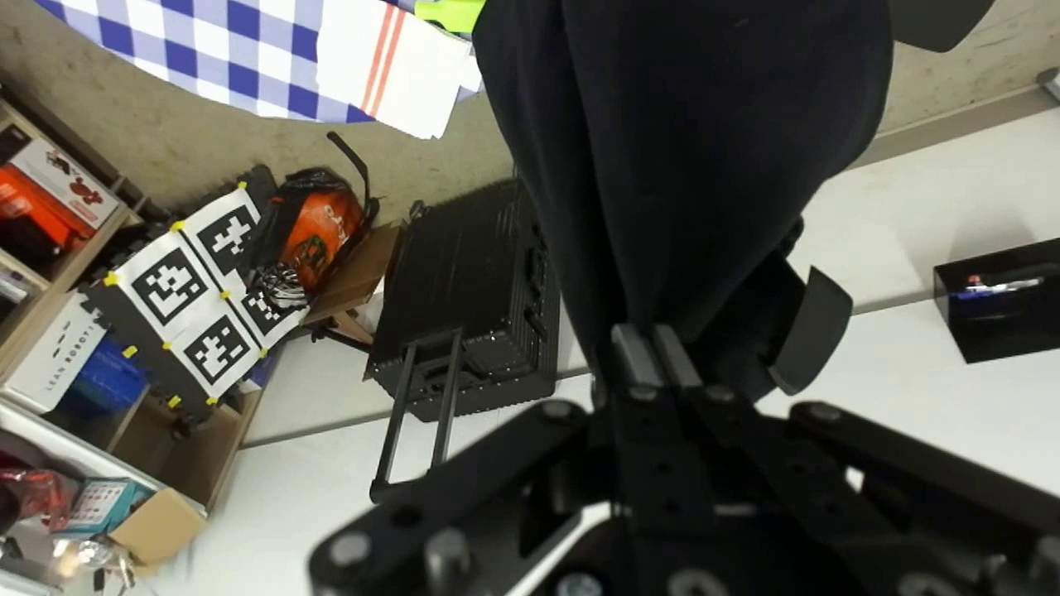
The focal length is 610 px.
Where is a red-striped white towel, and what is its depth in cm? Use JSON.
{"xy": [392, 63], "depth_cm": 73.8}
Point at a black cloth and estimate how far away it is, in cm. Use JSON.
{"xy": [686, 108], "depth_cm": 19.8}
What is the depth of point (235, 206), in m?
1.708
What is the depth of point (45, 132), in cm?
160.5
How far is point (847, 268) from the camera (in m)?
1.441
